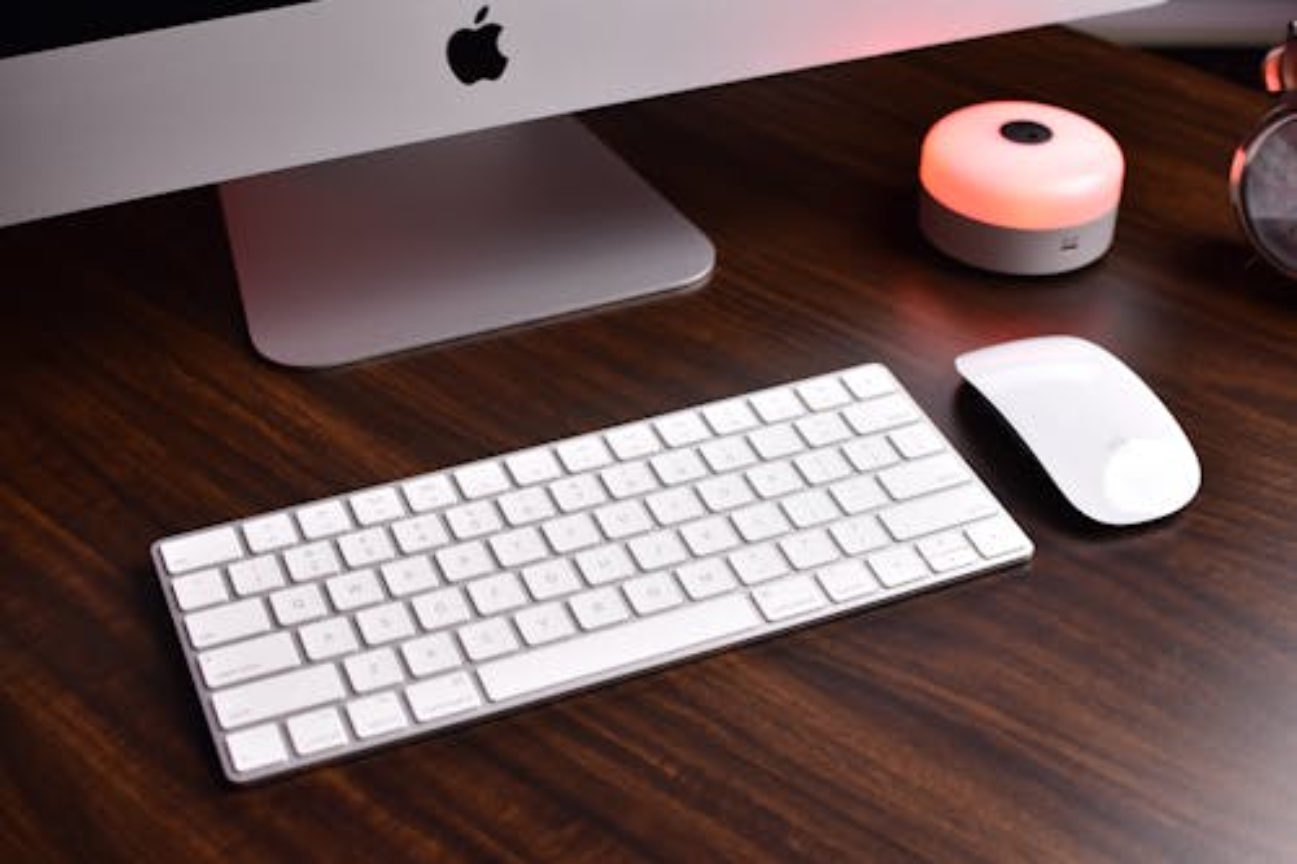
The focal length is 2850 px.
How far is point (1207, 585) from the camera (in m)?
0.955
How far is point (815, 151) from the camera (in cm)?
118.8
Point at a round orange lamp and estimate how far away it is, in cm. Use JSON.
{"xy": [1020, 188], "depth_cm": 107.8}
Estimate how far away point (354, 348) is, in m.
1.048
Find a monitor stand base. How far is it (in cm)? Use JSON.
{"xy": [450, 242], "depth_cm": 110.0}
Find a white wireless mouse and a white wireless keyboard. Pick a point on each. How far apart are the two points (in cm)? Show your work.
White wireless mouse: pixel (1090, 426), depth ≈ 99.4 cm
White wireless keyboard: pixel (566, 569), depth ≈ 93.6 cm
Difference in the image plane ≈ 18.7 cm
Depth difference = 99.4 - 93.6 = 5.8 cm
Straight-line distance = sqrt(difference in the image plane^2 + depth difference^2) = sqrt(18.7^2 + 5.8^2) = 19.6 cm
